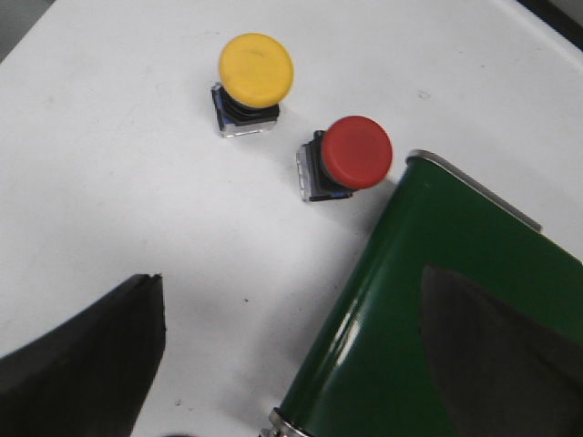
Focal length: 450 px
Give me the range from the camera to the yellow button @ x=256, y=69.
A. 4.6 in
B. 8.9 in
B
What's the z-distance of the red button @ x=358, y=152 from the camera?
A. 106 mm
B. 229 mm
B
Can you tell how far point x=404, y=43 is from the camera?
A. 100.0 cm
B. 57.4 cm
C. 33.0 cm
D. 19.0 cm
C
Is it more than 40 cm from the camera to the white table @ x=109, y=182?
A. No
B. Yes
A
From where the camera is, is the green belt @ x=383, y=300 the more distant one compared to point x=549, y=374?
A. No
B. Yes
B
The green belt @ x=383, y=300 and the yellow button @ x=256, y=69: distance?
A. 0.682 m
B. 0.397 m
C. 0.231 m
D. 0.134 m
D
